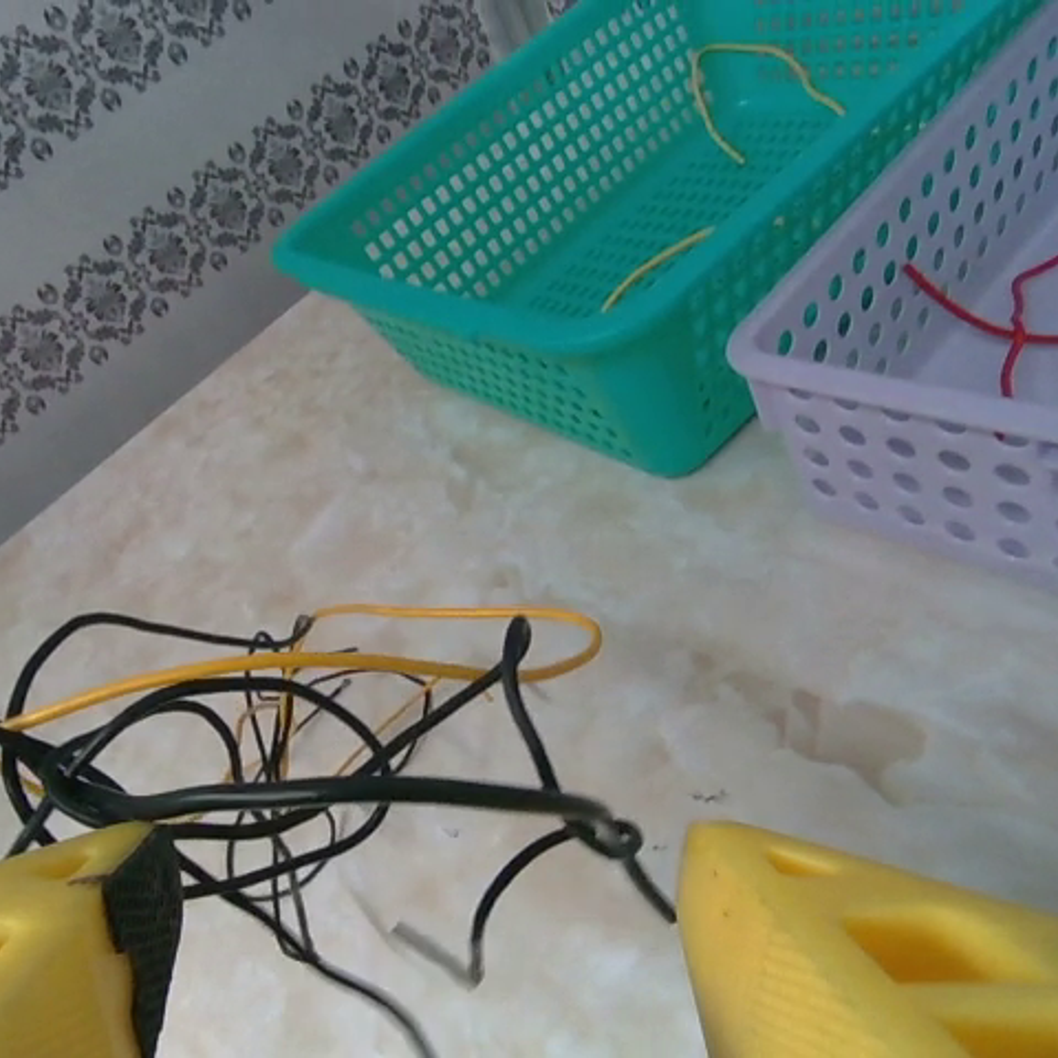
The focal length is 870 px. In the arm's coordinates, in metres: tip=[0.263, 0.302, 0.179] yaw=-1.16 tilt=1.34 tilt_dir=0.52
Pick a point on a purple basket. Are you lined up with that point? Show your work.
Purple basket: at (953, 419)
Going straight down, the gripper lands: below the image
Gap right in the image ~ 0.107 m
Gap up in the image ~ 0.132 m
Image right, in the arm's axes = (cos(yaw), sin(yaw)) = (cos(-1.16), sin(-1.16)) = (0.399, -0.917)
Image up, in the arm's axes = (-sin(yaw), cos(yaw)) = (0.917, 0.399)
Move = gap right * image right + gap up * image up = 0.107 * (0.399, -0.917) + 0.132 * (0.917, 0.399) = (0.164, -0.045) m
Goal = tip + move = (0.263, 0.302) + (0.164, -0.045) = (0.427, 0.257) m
Distance to move = sqrt(0.164**2 + (-0.045)**2) = 0.170 m
Lined up (within 0.02 m)? 0.170 >= 0.02, so no
